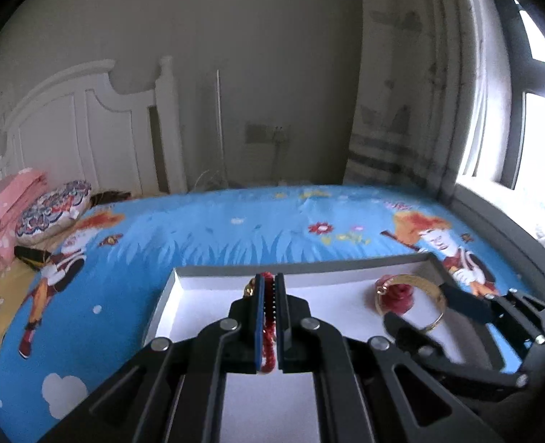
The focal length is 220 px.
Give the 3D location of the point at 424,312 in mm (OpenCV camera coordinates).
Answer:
(160, 93, 178)

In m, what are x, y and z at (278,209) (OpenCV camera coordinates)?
(0.011, -0.021, 0.379)

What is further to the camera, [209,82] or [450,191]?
[209,82]

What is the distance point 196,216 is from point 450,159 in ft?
1.82

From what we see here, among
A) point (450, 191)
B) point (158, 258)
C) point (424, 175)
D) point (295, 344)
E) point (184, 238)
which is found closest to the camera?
point (295, 344)

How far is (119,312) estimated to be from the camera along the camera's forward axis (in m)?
0.18

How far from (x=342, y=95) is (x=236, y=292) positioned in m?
0.89

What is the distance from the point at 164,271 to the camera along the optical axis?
0.799 feet

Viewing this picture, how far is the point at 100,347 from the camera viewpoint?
0.14 metres

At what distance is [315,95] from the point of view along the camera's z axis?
0.78m

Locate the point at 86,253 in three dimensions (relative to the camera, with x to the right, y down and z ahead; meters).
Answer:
(-0.292, 0.049, 0.256)

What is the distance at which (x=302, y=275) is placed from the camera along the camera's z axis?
21.4cm

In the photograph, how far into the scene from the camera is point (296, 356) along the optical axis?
66mm

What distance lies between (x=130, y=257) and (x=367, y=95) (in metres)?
0.74

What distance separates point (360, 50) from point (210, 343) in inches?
41.45

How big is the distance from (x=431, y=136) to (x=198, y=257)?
23.54 inches

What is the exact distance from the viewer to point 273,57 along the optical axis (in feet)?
2.27

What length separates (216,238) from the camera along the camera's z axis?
1.005ft

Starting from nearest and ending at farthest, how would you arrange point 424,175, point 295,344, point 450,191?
point 295,344 → point 450,191 → point 424,175

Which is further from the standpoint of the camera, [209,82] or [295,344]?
[209,82]

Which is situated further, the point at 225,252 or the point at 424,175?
the point at 424,175

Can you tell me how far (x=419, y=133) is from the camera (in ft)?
1.64

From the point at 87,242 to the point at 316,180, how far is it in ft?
2.90
